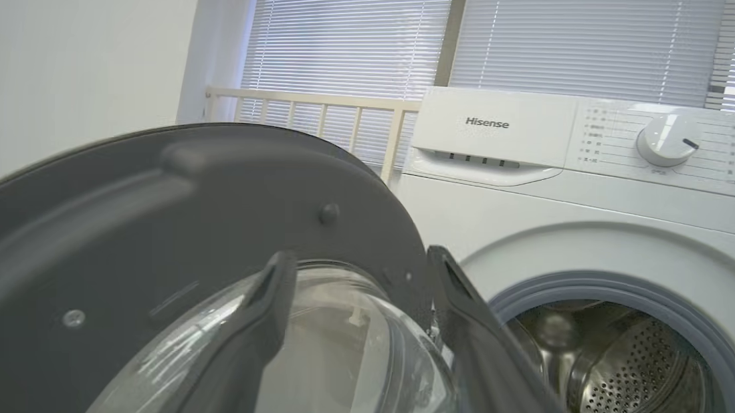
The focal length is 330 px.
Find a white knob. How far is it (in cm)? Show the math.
Pixel: (669, 137)
Edge pixels: (648, 160), (691, 117)
Span in the image = √((691 - 648)² + (160 - 117)²) = 61 px
Real span ≈ 6.2 cm
Distance = focal length × real span / span in the image = 330 × 6.2 / 61 = 33.5 cm
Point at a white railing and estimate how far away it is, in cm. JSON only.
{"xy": [401, 107], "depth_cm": 107.8}
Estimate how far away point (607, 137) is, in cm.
34.8
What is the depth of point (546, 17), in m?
0.953
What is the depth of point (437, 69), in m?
1.039
